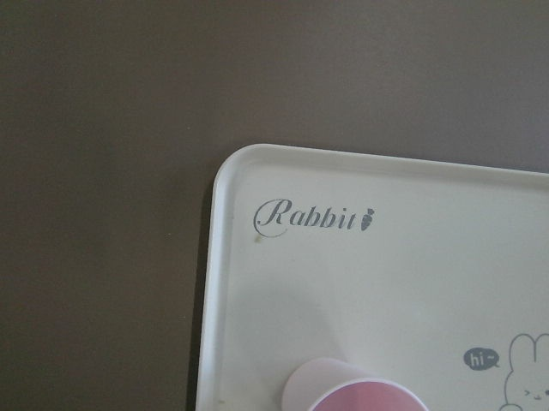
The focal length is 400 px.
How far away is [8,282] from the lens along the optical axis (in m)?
0.252

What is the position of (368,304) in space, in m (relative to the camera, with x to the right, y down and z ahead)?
(0.066, 0.069, 0.283)

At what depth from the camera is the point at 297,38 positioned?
30.0cm

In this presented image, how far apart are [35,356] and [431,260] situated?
0.901 ft

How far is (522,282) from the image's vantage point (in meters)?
0.304

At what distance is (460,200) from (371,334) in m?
0.122

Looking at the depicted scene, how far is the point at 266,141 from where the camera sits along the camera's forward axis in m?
0.288

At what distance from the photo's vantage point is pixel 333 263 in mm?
283

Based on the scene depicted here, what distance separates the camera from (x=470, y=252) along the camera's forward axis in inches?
11.81

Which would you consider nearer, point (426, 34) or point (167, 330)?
point (167, 330)

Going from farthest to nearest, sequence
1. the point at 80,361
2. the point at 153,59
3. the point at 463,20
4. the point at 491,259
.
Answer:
1. the point at 463,20
2. the point at 491,259
3. the point at 153,59
4. the point at 80,361

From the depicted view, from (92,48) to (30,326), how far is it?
0.622 ft

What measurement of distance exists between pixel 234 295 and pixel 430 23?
262 millimetres

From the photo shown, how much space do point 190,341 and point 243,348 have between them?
0.115 ft

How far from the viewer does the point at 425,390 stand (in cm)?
28.3

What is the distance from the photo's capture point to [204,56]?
28.8cm

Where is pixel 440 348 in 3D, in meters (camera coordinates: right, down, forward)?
(0.120, 0.102, 0.288)

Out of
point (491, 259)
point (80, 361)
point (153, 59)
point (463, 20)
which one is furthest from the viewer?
point (463, 20)

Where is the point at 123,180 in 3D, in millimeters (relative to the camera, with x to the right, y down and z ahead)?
(-102, -19, 269)

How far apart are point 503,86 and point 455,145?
0.068m

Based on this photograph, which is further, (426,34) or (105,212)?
(426,34)

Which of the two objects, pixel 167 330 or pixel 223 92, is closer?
pixel 167 330

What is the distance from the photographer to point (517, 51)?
0.328 m
